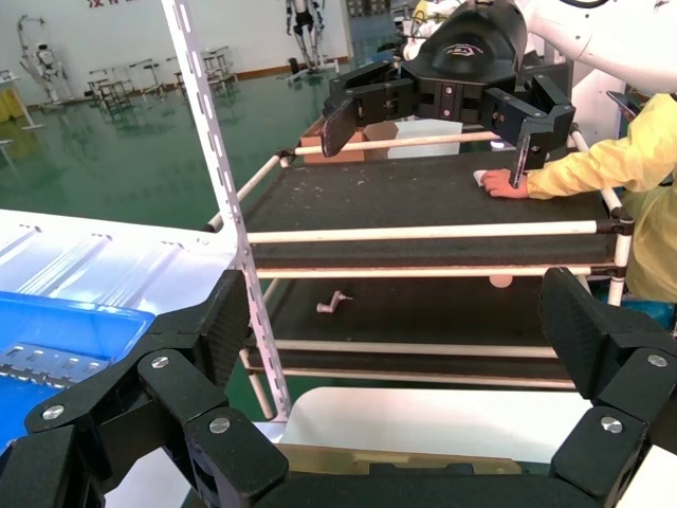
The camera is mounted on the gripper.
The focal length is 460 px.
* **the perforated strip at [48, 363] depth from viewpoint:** 0.48 metres
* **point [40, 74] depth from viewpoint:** 6.38 metres
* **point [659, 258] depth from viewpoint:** 1.37 metres
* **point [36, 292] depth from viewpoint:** 0.63 metres
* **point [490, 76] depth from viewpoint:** 0.30 metres
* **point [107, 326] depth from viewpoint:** 0.47 metres
